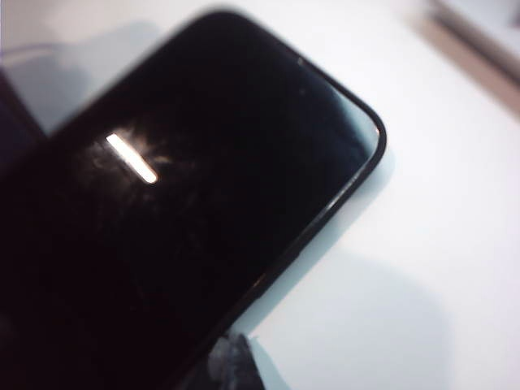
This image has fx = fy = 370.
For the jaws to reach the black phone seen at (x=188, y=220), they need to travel 1.6 centimeters to the left, 1.3 centimeters up and 3.4 centimeters forward.
